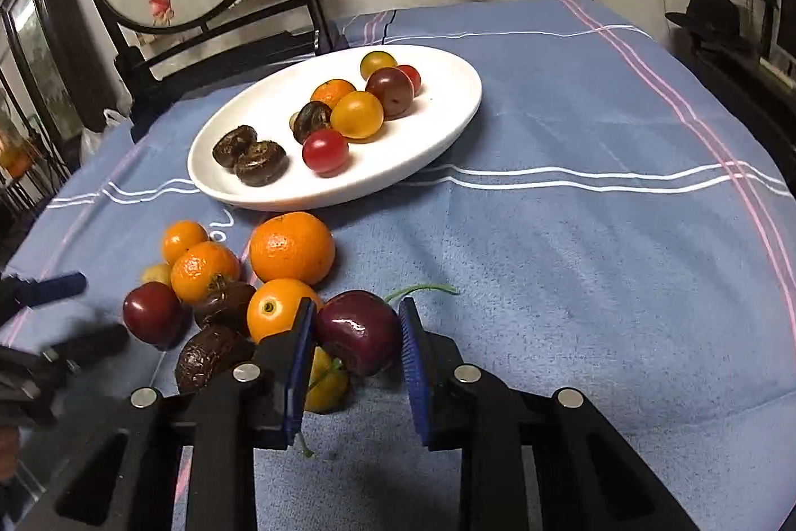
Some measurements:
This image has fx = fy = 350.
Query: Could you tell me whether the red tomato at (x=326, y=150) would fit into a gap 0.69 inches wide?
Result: No.
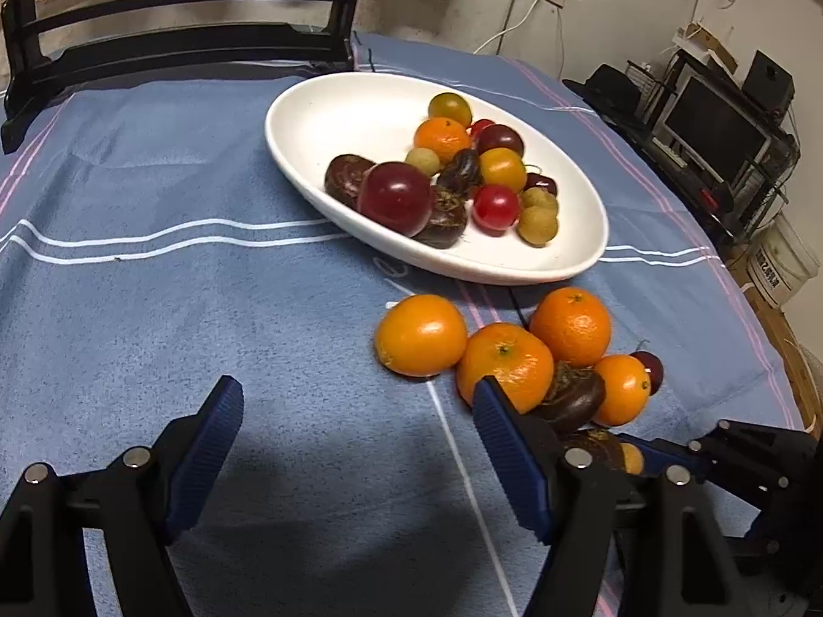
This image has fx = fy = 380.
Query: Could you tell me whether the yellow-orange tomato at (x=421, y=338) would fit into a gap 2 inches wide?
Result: Yes.
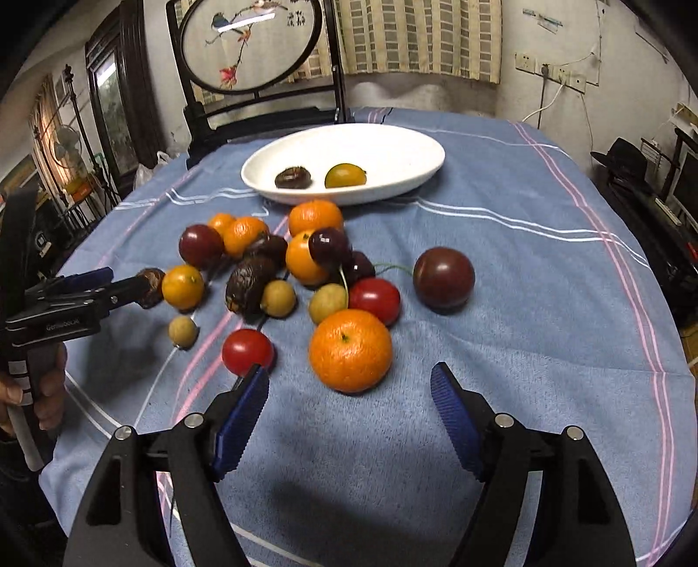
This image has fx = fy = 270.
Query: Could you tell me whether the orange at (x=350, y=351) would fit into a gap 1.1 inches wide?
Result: No.
